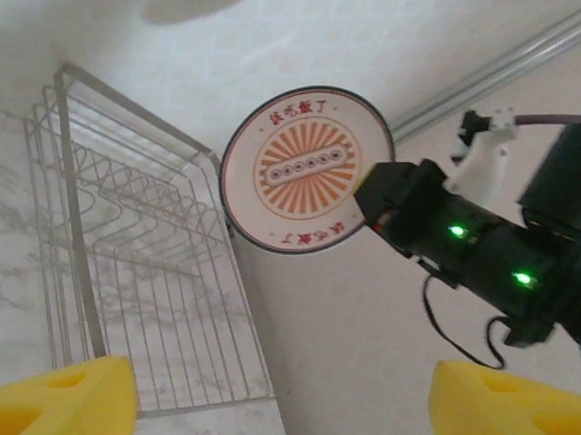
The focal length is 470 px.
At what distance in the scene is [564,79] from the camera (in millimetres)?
766

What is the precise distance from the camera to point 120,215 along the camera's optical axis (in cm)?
65.4

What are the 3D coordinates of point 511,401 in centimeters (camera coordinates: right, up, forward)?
(3.4, -2.9, 7.2)

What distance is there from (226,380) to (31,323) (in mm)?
319

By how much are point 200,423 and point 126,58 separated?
1.538 ft

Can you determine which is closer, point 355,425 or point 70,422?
point 70,422

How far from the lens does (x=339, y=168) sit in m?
0.466

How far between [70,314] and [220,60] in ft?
1.180

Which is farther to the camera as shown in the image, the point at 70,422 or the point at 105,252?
the point at 105,252

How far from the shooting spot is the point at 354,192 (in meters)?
0.414

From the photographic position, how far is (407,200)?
35.0cm

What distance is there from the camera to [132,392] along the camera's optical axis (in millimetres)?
93

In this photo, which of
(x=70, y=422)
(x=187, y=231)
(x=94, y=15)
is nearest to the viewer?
(x=70, y=422)

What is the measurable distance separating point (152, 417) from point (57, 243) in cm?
23.3

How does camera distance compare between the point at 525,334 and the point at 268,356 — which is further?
the point at 268,356

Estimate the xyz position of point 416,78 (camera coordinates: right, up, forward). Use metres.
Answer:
(0.203, 0.223, 0.771)

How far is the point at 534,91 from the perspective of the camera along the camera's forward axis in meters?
0.784

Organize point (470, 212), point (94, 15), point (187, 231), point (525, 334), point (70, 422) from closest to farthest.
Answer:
1. point (70, 422)
2. point (525, 334)
3. point (470, 212)
4. point (94, 15)
5. point (187, 231)

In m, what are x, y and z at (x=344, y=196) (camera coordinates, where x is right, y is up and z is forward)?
(0.051, 0.020, 0.453)

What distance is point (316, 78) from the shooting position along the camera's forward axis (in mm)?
697

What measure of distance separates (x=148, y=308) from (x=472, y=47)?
62.2 cm

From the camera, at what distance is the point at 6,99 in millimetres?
559

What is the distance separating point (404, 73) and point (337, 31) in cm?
17.0
